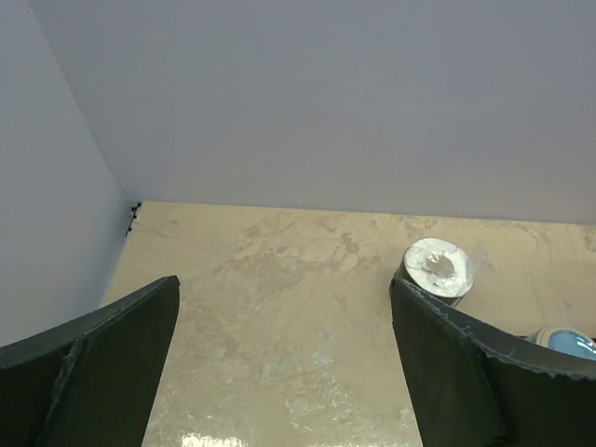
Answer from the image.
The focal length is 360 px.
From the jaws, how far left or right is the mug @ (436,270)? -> Best guess: 7.7 in right.
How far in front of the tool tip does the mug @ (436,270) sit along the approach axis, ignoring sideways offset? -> About 8.3 in, forward only.
